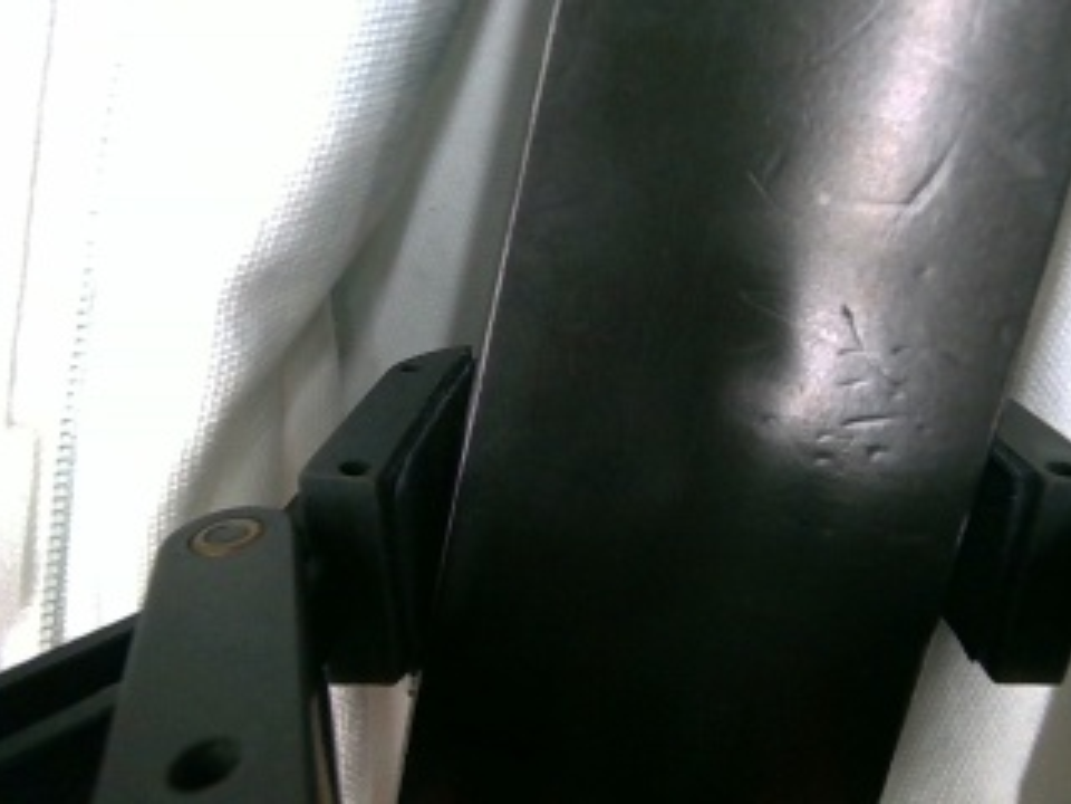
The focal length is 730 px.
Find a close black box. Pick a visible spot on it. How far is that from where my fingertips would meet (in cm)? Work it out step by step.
Where the fingertips would meet: at (690, 450), depth ≈ 11.4 cm
Close black box: at (724, 420), depth ≈ 6.5 cm
Forward = object depth - fingertip depth = 6.5 - 11.4 = -4.9 cm
Right of the fingertips ≈ -0.1 cm
Down from the fingertips ≈ -0.6 cm
Distance = sqrt(forward^2 + right^2 + down^2) = sqrt((-4.9)^2 + (-0.1)^2 + (-0.6)^2) = 4.9 cm
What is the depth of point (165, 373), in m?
0.085
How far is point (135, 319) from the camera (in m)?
0.084
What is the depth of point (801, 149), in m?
0.061
